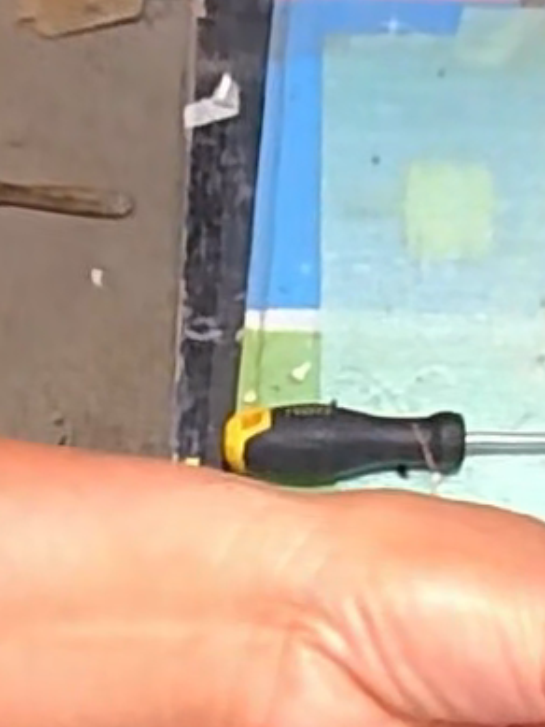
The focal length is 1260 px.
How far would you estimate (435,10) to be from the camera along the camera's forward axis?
664 mm

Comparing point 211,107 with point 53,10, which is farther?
point 53,10

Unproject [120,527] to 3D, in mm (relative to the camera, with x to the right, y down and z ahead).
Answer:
(-32, 34, 262)

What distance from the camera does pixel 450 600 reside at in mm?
241

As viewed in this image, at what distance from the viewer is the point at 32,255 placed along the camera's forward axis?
959mm

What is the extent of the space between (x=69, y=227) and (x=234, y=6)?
1.071 ft

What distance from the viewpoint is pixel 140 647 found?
257mm

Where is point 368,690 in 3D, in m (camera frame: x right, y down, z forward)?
(0.019, 0.064, 0.245)

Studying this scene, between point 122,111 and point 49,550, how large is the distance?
821 mm

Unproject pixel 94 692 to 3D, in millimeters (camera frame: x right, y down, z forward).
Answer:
(-37, 68, 260)

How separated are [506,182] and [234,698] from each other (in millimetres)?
392

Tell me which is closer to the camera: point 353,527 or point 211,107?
point 353,527

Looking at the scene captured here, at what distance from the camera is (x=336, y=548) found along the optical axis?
0.816ft

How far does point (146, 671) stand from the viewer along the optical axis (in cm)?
25.7

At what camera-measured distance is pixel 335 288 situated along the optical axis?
56.8 centimetres

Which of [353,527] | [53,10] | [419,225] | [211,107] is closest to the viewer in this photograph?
[353,527]

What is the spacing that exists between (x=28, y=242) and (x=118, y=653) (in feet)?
2.419

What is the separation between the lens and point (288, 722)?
24.9 centimetres

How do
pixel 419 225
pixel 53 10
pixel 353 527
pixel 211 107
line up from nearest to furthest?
1. pixel 353 527
2. pixel 419 225
3. pixel 211 107
4. pixel 53 10

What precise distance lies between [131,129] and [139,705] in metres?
0.810

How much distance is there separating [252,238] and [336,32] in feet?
0.436

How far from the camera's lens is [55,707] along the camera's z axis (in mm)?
262
